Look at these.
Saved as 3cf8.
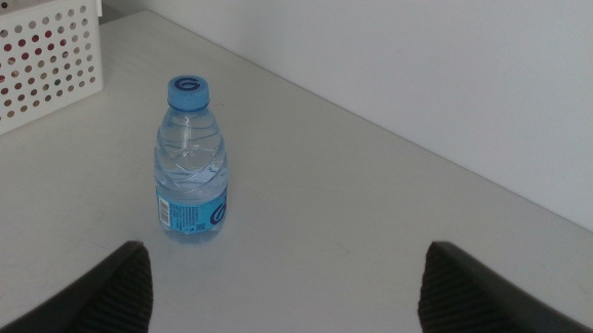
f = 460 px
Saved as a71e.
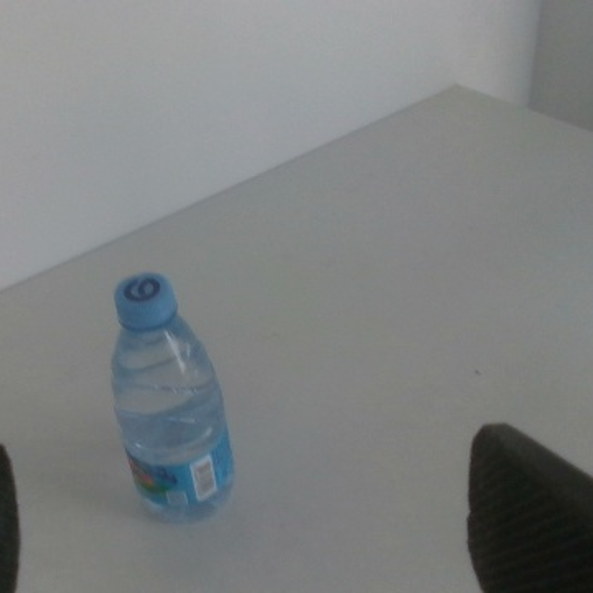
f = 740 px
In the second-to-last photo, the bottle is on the left.
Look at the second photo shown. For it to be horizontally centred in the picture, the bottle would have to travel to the right.
